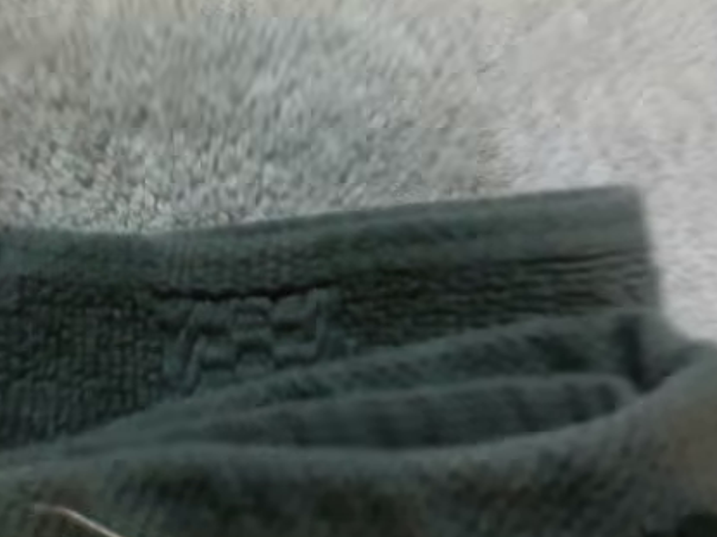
What's the front-to-back distance from the spot at pixel [337, 520] to the spot at pixel [320, 56], relative to the camera in centimetres? Return JSON.
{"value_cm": 7.4}
What's the front-to-back distance from the spot at pixel [446, 351] to the spot at pixel [313, 66], relative to the camera in centimetres? Return JSON.
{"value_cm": 5.7}
Now determine: the spot at pixel [33, 494] or the spot at pixel [415, 182], which is farther from the camera? Return JSON.
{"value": "spot at pixel [415, 182]"}
please estimate depth for the spot at pixel [695, 104]
Report lengths in centimetres. Return JSON.
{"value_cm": 20.0}
